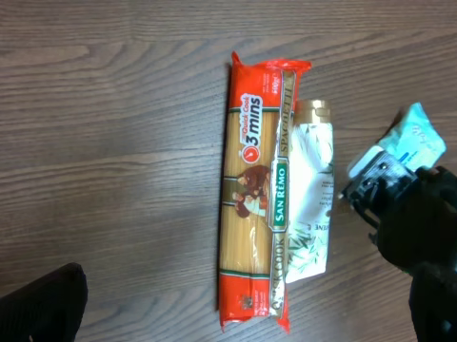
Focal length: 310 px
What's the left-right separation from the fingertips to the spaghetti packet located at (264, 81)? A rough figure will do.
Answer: 2 cm to the right.
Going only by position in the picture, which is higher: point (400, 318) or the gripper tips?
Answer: The gripper tips.
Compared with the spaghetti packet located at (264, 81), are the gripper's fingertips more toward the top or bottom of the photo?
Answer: Bottom.
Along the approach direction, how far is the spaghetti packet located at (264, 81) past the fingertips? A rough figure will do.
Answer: 27 cm.
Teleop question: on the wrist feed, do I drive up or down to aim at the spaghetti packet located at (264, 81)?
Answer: Up.
